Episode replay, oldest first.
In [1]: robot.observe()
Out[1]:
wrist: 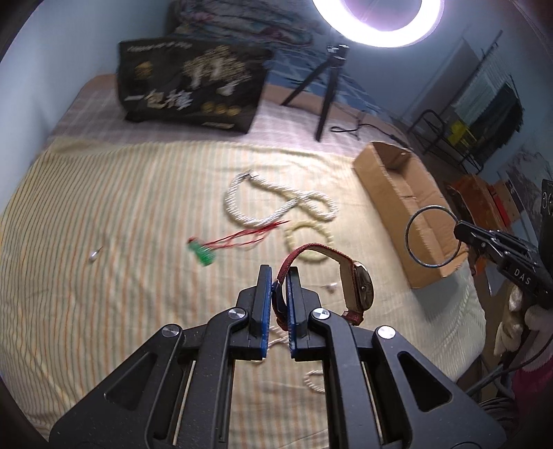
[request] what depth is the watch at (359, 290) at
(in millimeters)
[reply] About 110 millimetres.
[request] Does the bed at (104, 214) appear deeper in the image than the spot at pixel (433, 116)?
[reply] No.
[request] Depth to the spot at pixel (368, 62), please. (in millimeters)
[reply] About 1320 millimetres.
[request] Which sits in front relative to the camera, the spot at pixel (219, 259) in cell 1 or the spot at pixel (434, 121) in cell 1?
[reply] The spot at pixel (219, 259) in cell 1.
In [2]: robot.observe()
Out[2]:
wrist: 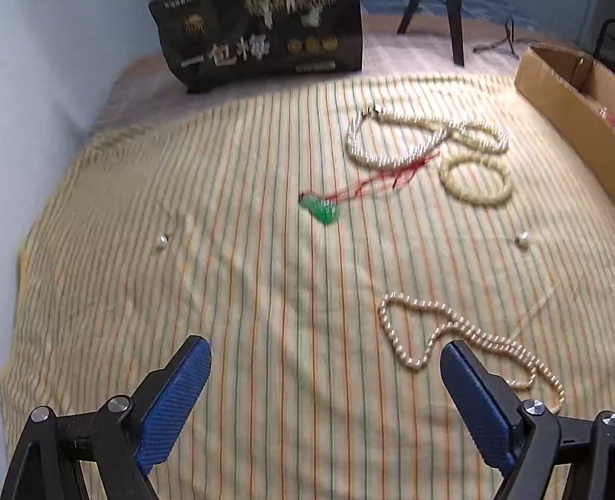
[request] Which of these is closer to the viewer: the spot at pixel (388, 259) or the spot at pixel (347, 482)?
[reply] The spot at pixel (347, 482).
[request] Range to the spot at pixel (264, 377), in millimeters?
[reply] About 169 millimetres.
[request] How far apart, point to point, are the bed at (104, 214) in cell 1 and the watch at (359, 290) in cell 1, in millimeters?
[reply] About 258 millimetres.
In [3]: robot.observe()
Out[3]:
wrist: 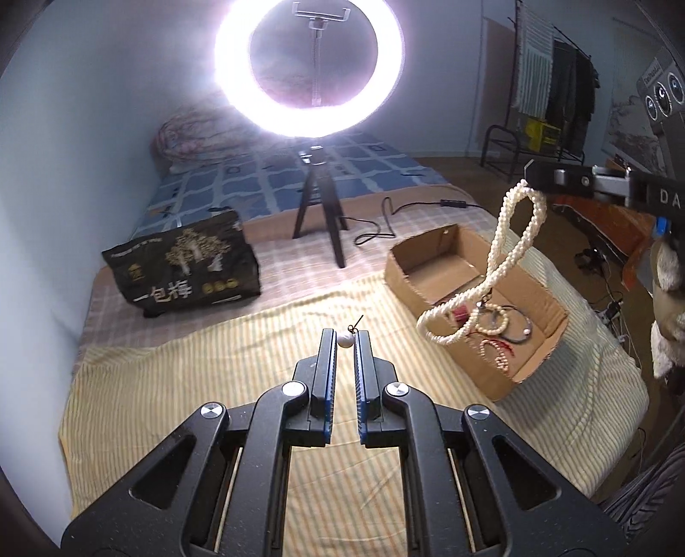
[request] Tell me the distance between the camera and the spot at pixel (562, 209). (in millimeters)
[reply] About 1255 millimetres.
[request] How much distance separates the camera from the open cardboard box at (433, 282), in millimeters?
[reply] About 405 millimetres.
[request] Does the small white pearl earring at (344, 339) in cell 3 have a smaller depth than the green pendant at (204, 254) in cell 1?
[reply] Yes.
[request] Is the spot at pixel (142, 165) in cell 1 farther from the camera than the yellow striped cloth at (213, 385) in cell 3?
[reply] No.
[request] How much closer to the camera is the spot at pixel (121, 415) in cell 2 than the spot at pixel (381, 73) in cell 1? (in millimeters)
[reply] 1345 millimetres.
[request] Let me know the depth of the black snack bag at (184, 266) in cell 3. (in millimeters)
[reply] About 331 millimetres.
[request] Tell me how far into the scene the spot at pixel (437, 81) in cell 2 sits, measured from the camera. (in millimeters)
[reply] About 290 millimetres.
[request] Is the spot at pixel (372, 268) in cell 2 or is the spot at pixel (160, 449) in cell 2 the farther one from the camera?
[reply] The spot at pixel (372, 268) in cell 2.
